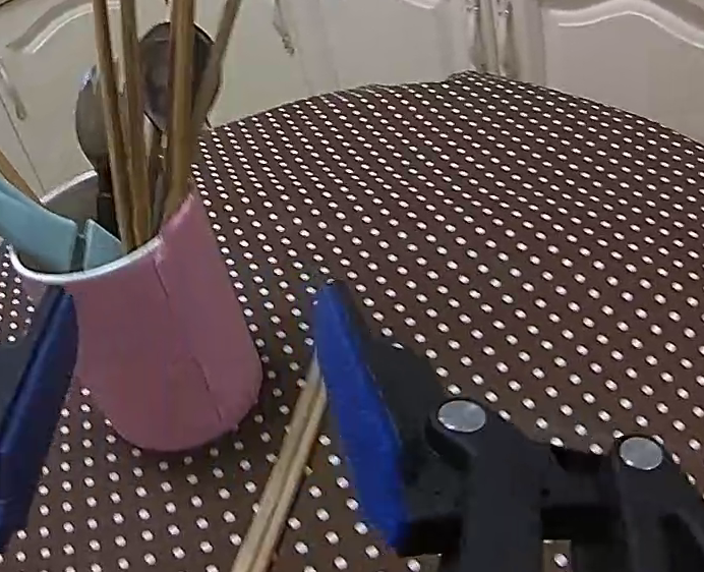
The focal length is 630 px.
Question: depth of the spot at pixel (x=650, y=193)
A rough figure will do.
Answer: approx. 35 centimeters

Question: how far between the spot at pixel (x=124, y=282) and the spot at pixel (x=399, y=229)
A rough figure will do.
Answer: approx. 19 centimeters

Question: Check whether the distance from the camera to the spot at pixel (x=395, y=393) is below 21 centimeters.
Answer: yes

Question: Let me check the distance from the spot at pixel (x=395, y=393) to the spot at pixel (x=565, y=505). A rough figure will do.
Answer: approx. 3 centimeters

